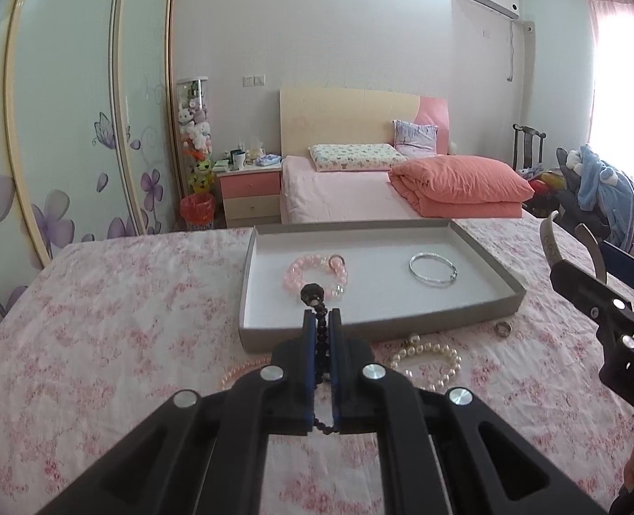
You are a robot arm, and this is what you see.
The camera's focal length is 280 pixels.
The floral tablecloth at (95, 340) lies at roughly 241 millimeters from the camera.
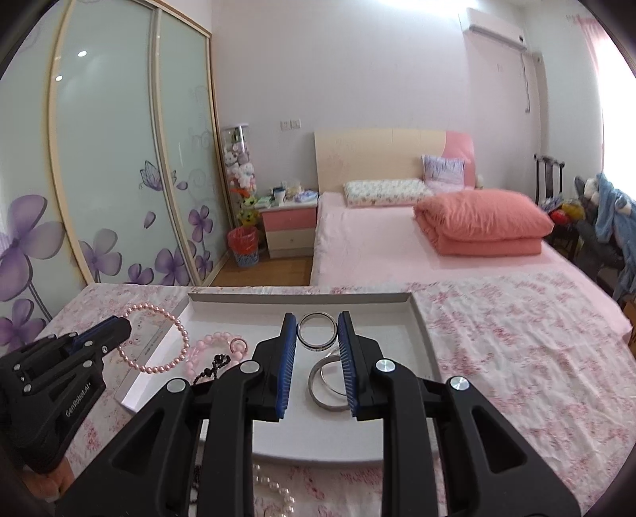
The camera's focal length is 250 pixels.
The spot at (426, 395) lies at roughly 63 millimeters from the camera.
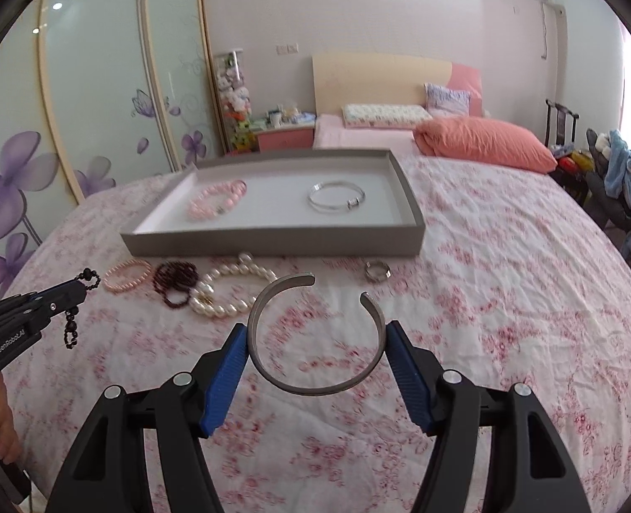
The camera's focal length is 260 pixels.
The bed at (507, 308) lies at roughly 168 millimeters from the camera.
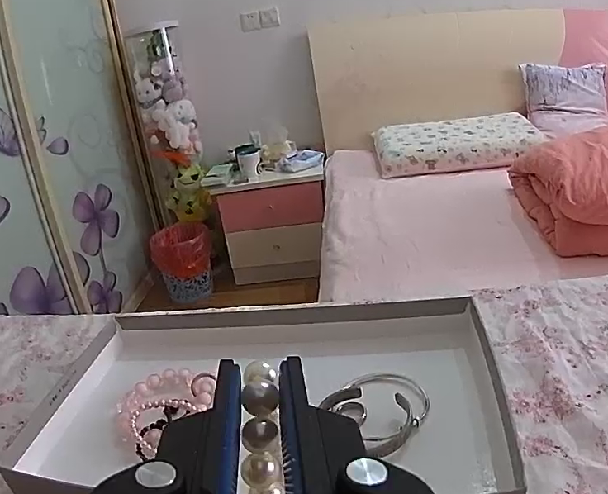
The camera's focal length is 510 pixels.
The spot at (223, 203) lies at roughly 2077 millimeters from the camera.
